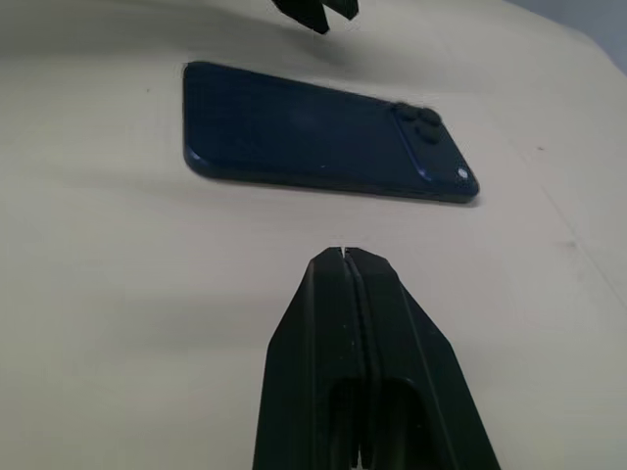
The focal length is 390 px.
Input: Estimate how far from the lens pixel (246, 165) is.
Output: 16.9 cm
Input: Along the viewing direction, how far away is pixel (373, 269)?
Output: 7.8 cm
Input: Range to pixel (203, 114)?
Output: 17.8 cm
